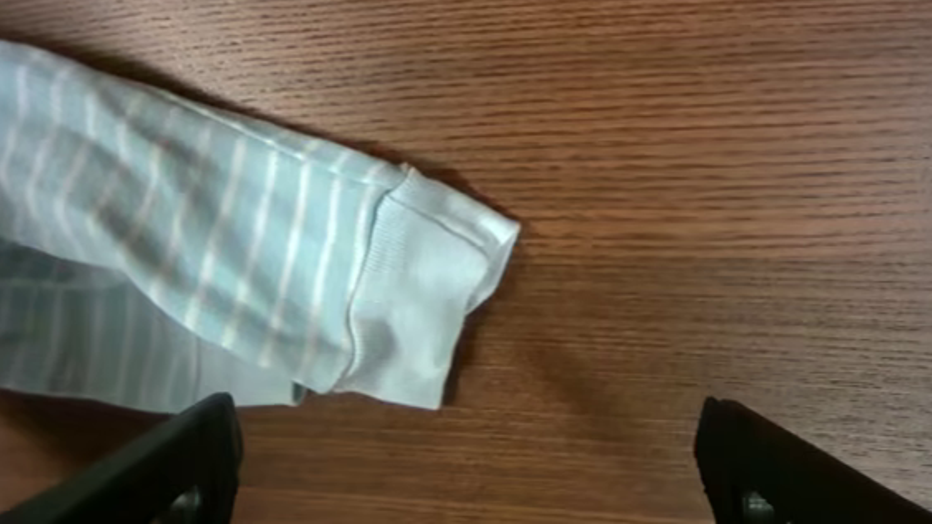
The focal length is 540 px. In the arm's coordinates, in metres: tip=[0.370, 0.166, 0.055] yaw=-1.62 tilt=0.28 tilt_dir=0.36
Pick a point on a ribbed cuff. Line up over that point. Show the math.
Ribbed cuff: at (443, 240)
Spot straight below the gripper: (507, 305)
Offset right in the image ≈ -0.019 m
Offset up in the image ≈ 0.019 m
Image right, in the arm's axes = (cos(yaw), sin(yaw)) = (cos(-1.62), sin(-1.62)) = (-0.049, -0.999)
Image up, in the arm's axes = (-sin(yaw), cos(yaw)) = (0.999, -0.049)
Move = offset right · image right + offset up · image up = -0.019 · (-0.049, -0.999) + 0.019 · (0.999, -0.049) = (0.020, 0.018) m
Target = tip + move = (0.370, 0.166) + (0.020, 0.018) = (0.390, 0.184) m
Distance to move = √(0.020² + 0.018²) = 0.027 m
Lined up already (within 0.02 m)? 0.027 ≥ 0.02, so no
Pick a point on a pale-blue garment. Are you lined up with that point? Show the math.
Pale-blue garment: at (205, 257)
Spot straight below the gripper: (507, 305)
Offset right in the image ≈ -0.095 m
Offset up in the image ≈ 0.011 m
Image right, in the arm's axes = (cos(yaw), sin(yaw)) = (cos(-1.62), sin(-1.62)) = (-0.049, -0.999)
Image up, in the arm's axes = (-sin(yaw), cos(yaw)) = (0.999, -0.049)
Move = offset right · image right + offset up · image up = -0.095 · (-0.049, -0.999) + 0.011 · (0.999, -0.049) = (0.016, 0.094) m
Target = tip + move = (0.370, 0.166) + (0.016, 0.094) = (0.386, 0.260) m
Distance to move = √(0.016² + 0.094²) = 0.095 m
Lined up (within 0.02 m)? 0.095 ≥ 0.02, so no
